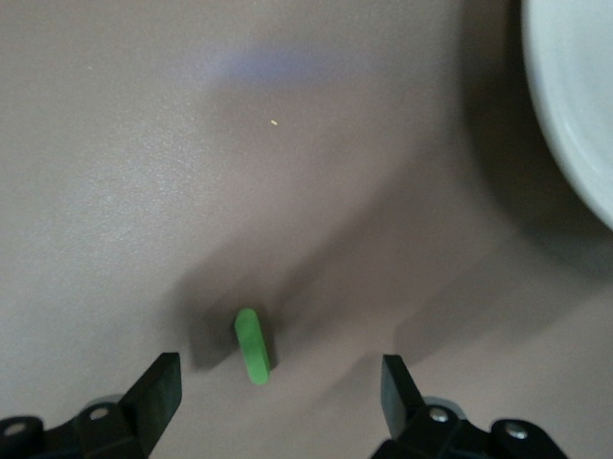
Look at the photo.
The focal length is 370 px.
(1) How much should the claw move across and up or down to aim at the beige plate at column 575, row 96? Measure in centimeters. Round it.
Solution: right: 10 centimetres and up: 11 centimetres
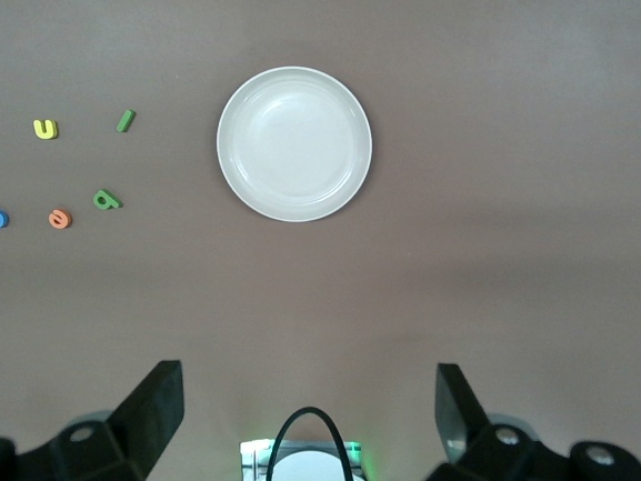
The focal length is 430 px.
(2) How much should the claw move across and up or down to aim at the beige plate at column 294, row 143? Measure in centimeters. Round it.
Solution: left: 5 centimetres and up: 11 centimetres
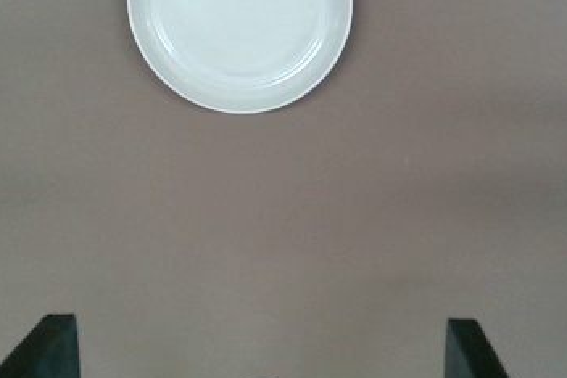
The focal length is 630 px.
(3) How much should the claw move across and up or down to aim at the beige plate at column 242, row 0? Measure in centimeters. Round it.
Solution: left: 5 centimetres and up: 11 centimetres
